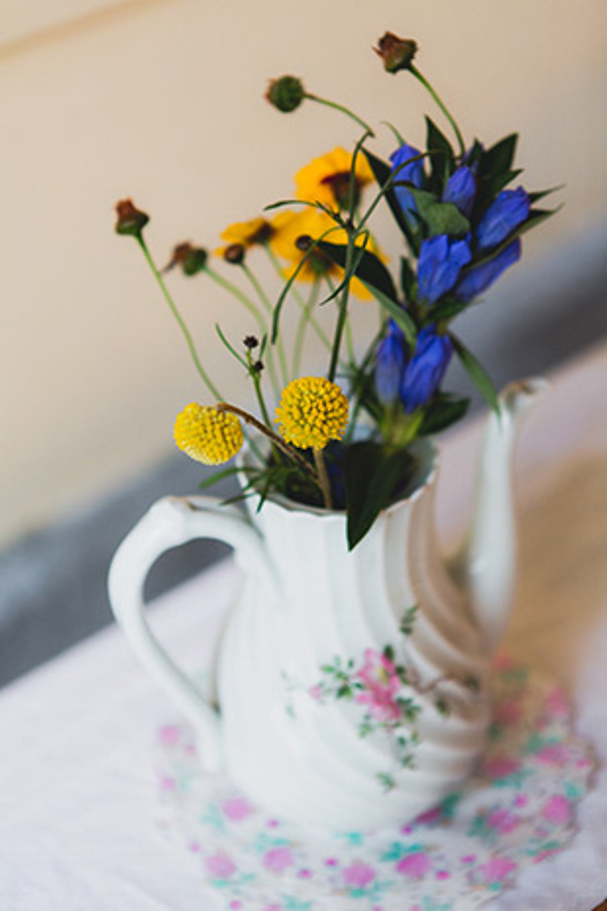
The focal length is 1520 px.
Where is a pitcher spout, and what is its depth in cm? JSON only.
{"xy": [496, 515], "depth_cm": 67.4}
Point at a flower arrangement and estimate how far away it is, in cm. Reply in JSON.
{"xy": [336, 269], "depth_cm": 60.5}
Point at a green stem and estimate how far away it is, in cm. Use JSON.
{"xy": [179, 321], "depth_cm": 60.1}
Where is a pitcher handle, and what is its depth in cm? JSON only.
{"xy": [130, 593], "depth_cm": 61.2}
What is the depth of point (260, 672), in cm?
64.6
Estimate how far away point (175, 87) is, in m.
0.809
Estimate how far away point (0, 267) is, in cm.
79.8
